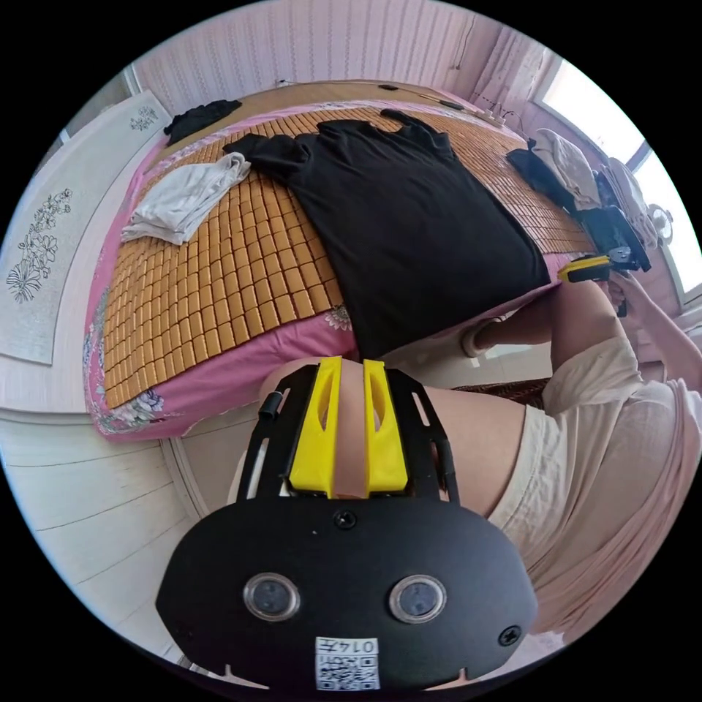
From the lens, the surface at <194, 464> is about 80.9 centimeters away.
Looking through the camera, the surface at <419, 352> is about 96.9 centimeters away.
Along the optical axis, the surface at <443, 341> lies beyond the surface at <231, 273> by 64.3 centimeters.
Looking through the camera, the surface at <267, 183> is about 37.9 centimeters away.
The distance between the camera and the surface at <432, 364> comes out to 96.3 centimeters.
